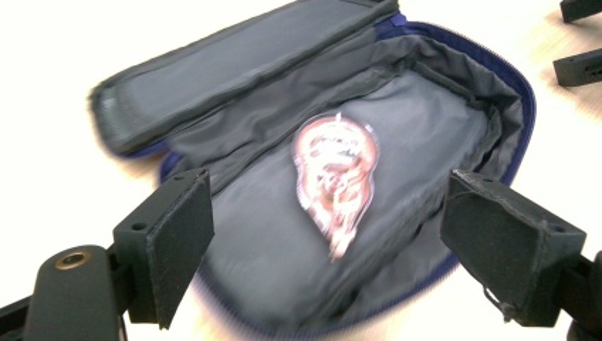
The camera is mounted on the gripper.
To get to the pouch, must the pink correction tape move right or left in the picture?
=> left
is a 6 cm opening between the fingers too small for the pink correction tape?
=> no
